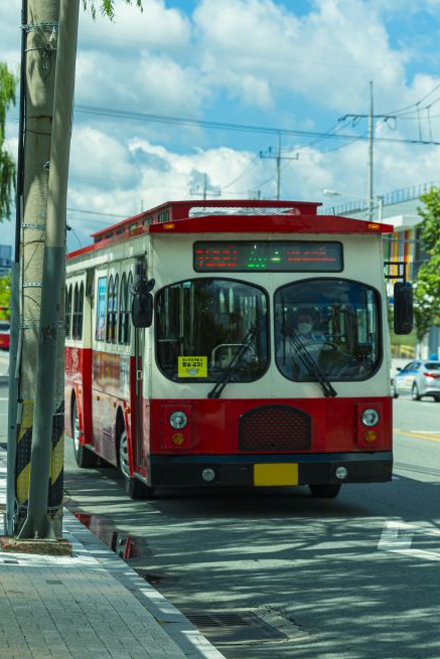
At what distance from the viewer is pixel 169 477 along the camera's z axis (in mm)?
13155

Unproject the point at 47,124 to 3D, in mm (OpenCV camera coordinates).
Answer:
(-1386, -1654, 10705)

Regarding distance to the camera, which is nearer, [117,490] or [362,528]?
[362,528]

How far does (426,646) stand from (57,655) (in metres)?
2.27

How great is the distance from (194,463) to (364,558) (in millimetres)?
2720

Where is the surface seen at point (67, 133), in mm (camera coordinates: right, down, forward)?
(-1154, -1491, 10094)

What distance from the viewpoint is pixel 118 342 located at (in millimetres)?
15081

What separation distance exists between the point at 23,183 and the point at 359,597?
4.22 metres

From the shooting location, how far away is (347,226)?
530 inches

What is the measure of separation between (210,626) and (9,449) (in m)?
2.99

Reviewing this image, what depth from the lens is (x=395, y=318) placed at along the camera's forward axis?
548 inches

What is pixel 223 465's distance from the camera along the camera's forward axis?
13.1 meters

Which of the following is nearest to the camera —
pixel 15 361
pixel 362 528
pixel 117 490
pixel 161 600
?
pixel 161 600

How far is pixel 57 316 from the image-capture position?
404 inches

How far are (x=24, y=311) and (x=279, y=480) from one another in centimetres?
368

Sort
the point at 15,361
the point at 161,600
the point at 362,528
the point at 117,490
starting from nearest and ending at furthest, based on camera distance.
1. the point at 161,600
2. the point at 15,361
3. the point at 362,528
4. the point at 117,490

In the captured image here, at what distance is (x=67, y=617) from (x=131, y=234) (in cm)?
709

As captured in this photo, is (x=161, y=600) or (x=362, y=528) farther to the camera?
(x=362, y=528)

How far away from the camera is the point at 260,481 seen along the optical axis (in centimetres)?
1314

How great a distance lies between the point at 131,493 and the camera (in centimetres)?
1486

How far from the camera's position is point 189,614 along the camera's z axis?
348 inches

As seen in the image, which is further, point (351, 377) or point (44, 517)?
point (351, 377)

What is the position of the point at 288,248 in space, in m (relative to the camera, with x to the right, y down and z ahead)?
(0.70, -0.83, 13.50)
